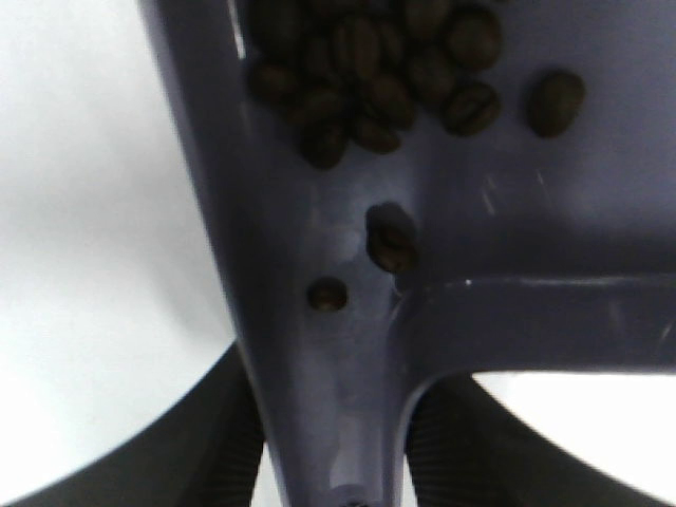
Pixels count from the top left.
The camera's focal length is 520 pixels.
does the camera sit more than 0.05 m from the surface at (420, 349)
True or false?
true
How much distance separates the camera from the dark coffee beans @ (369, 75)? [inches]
I'd estimate 4.0 in.
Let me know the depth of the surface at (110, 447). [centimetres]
About 16.0 cm.
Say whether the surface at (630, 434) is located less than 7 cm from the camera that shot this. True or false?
false
